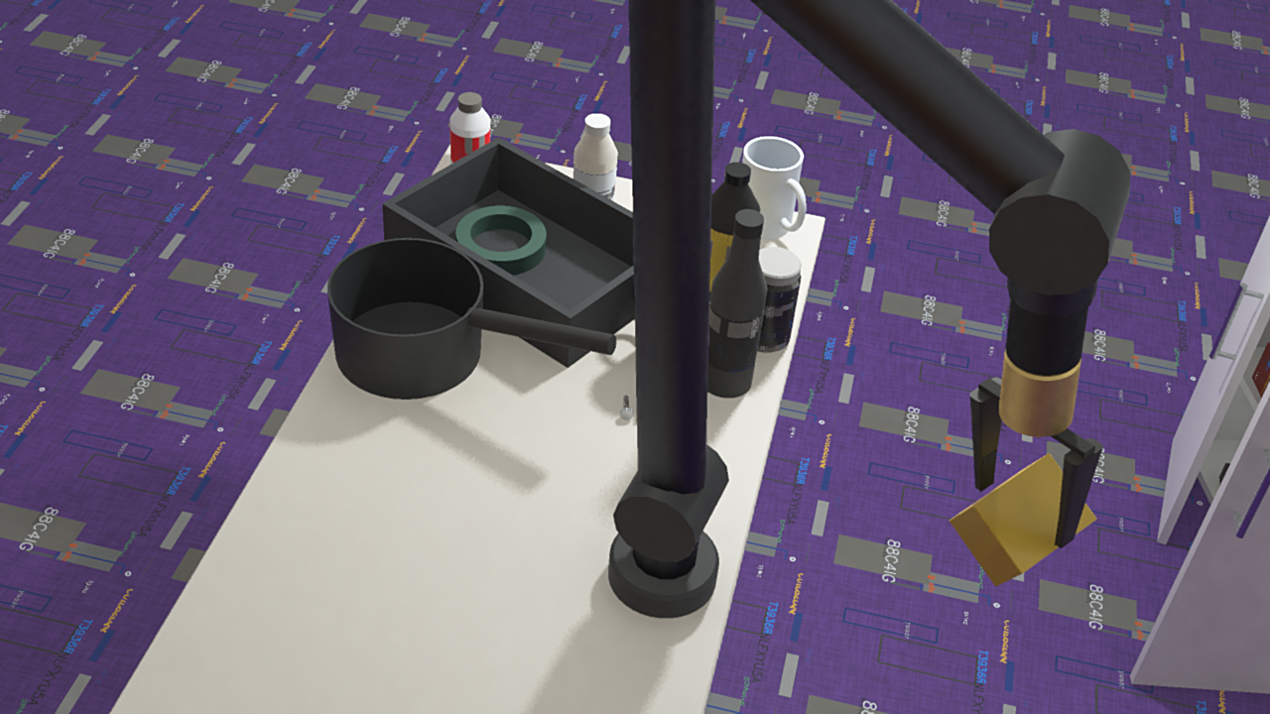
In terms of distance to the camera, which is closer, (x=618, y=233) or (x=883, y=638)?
(x=618, y=233)

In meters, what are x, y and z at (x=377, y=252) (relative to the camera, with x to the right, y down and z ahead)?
(-0.293, -0.119, 1.736)

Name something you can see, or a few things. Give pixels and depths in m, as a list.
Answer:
- jar [779,297]: 1.715 m
- pot [421,303]: 1.795 m

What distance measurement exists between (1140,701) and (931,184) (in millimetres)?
1281

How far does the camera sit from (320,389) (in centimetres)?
168.3

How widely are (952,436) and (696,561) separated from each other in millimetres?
1223

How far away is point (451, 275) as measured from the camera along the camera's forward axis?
1754 millimetres

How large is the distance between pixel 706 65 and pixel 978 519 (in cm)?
43.5

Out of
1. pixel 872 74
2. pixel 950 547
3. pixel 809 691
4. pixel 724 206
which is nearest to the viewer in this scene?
pixel 872 74

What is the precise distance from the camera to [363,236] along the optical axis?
9.544ft

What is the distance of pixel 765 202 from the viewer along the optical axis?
74.88 inches

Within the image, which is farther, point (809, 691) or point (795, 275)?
point (809, 691)

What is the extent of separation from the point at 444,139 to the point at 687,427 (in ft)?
6.389

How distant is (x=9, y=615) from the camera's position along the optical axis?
2.201 metres

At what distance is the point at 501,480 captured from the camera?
1.600 metres

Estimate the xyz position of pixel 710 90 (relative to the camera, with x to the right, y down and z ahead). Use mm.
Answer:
(57, -200, 1142)

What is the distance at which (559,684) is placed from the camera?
141.4 centimetres

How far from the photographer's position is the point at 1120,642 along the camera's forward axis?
230.4cm
